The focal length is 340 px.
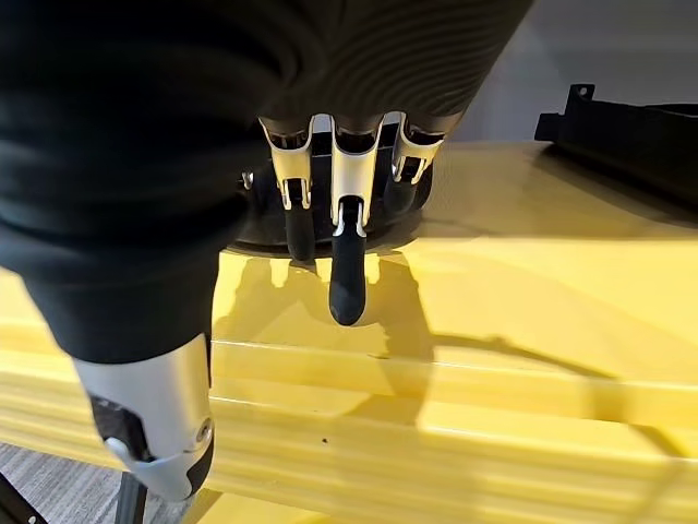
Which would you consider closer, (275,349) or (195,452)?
(195,452)

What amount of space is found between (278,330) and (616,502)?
0.111 meters

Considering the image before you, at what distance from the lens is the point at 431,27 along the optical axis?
0.060m

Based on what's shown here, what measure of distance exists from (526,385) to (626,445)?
0.026 m

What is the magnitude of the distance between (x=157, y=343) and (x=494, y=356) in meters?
0.096

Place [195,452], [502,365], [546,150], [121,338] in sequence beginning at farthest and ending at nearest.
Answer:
[546,150], [502,365], [195,452], [121,338]

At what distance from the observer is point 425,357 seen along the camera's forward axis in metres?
0.111

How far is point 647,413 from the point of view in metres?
0.096

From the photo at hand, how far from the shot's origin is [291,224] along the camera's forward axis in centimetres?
16.2

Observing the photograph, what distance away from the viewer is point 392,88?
75 millimetres

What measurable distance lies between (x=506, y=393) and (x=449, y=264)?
0.253 feet

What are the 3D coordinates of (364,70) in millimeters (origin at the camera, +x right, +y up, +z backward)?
(6, 41, -69)

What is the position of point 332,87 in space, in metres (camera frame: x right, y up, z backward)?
(0.000, 0.041, -0.073)

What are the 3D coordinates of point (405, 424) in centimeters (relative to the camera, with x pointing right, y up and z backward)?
(2.1, -4.1, -9.9)

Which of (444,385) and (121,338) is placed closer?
(121,338)

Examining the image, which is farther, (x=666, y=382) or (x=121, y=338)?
(x=666, y=382)

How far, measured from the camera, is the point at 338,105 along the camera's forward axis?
0.079 m

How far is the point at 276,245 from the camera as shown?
0.193 meters

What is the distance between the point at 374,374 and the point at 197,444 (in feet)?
0.185

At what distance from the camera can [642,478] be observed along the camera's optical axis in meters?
0.087

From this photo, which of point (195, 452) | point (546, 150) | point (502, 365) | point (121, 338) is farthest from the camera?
point (546, 150)

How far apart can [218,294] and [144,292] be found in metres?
0.103

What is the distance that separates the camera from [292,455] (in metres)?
0.113
